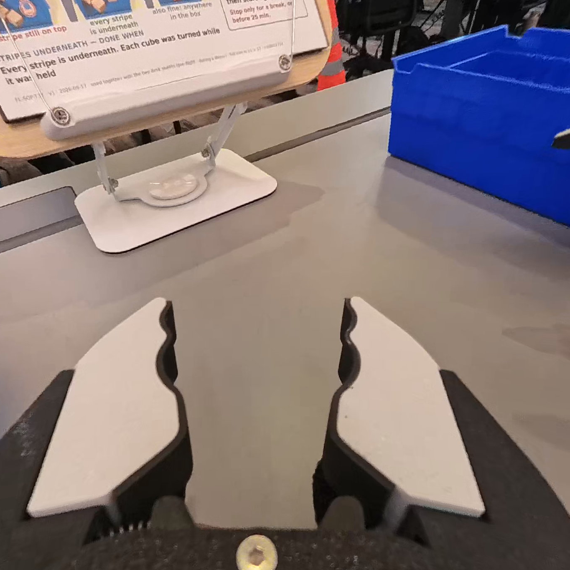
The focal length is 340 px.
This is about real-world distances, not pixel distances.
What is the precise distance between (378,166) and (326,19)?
0.168 metres

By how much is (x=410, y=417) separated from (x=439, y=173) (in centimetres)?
42.2

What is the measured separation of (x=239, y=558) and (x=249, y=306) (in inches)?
9.55

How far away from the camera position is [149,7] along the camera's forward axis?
278mm

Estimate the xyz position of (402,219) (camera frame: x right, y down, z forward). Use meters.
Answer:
(0.120, -0.065, 0.373)

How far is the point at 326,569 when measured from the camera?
44 mm

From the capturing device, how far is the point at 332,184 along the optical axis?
1.425ft

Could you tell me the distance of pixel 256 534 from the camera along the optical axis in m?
0.047

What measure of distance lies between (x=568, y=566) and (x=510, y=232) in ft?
1.165

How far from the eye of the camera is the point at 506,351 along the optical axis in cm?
24.5

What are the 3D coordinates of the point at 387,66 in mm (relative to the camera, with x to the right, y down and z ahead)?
(823, -1778, 3115)

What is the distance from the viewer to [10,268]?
1.099 feet

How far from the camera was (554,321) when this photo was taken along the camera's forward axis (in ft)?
0.868

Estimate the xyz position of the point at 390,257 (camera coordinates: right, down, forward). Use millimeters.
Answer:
(96, -22, 326)

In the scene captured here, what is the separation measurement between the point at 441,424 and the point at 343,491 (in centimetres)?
2.6

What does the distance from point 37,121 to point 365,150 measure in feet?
1.276

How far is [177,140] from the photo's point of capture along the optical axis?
22.35 inches

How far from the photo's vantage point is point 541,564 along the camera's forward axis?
50mm
